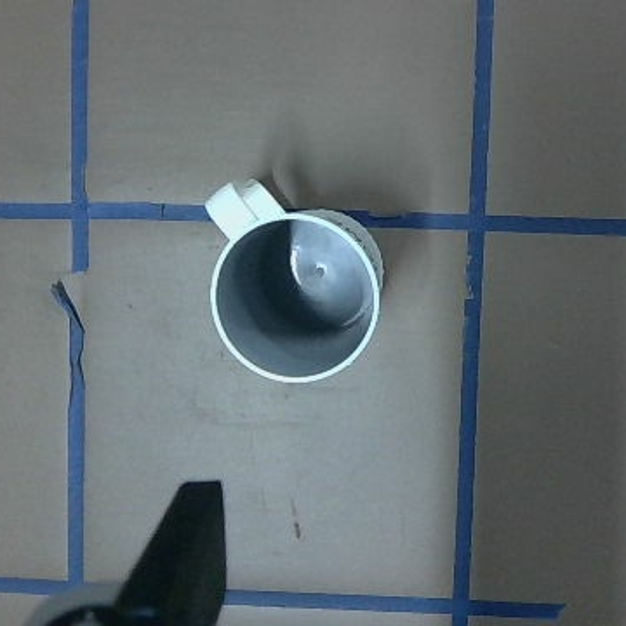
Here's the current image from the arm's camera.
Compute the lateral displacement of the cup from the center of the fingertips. 7.7 cm left
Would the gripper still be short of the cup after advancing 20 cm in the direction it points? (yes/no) yes
